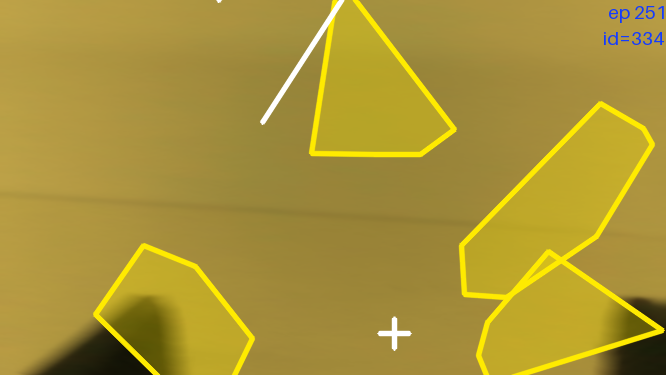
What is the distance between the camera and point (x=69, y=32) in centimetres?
63.8 centimetres.

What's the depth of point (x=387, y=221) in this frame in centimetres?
67.9 centimetres.

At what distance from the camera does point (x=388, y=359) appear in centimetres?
53.6 centimetres.

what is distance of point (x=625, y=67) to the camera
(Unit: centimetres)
58.2 centimetres.

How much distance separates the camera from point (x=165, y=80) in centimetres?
64.7 centimetres.

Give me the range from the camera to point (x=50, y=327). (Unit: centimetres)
57.5 centimetres.

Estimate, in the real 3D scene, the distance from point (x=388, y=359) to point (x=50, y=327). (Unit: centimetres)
26.5 centimetres.

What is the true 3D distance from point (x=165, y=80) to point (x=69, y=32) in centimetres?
9.2 centimetres.

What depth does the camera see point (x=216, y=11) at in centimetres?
60.7 centimetres.

